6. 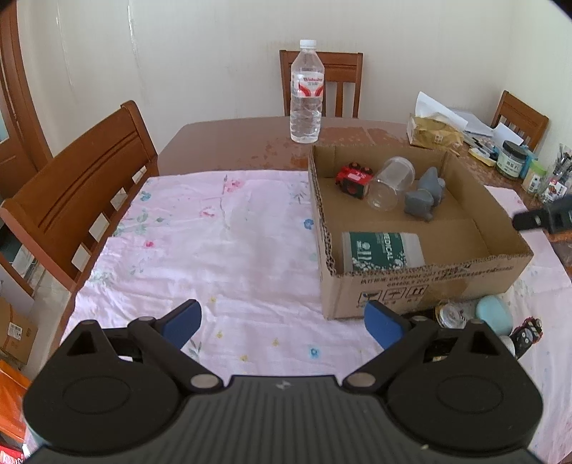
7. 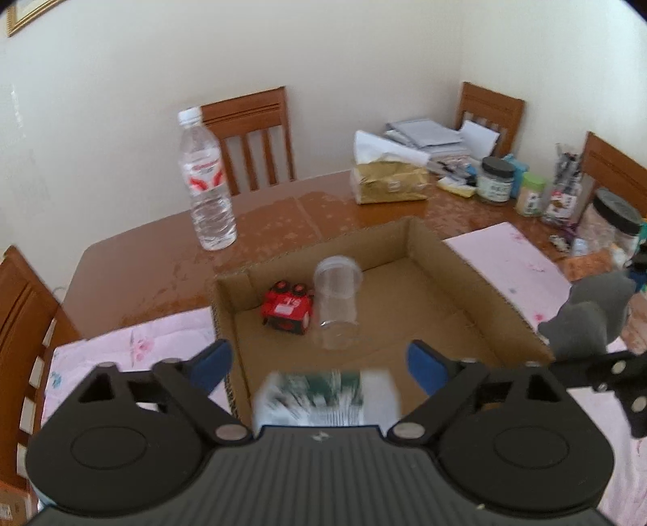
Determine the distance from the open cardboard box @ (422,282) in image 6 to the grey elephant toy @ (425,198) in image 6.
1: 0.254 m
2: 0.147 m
2
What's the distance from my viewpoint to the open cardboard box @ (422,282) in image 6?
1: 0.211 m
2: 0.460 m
1
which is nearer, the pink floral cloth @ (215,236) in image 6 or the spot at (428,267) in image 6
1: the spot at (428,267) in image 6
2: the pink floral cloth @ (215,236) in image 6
1
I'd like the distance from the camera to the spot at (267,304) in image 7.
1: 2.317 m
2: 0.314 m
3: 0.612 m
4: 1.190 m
2
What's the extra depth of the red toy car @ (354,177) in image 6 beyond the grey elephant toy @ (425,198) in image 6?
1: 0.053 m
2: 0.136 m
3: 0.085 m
1
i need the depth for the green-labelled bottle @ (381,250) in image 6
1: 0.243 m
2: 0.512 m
1
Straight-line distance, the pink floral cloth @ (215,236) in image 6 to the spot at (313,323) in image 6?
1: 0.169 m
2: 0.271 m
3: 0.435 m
1
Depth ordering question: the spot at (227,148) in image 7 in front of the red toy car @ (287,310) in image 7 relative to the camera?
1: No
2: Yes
1
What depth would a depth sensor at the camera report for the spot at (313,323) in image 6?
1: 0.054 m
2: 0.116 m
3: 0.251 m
3
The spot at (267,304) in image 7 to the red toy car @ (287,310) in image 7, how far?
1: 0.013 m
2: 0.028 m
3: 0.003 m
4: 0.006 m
2
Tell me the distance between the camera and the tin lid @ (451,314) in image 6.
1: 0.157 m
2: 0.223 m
2
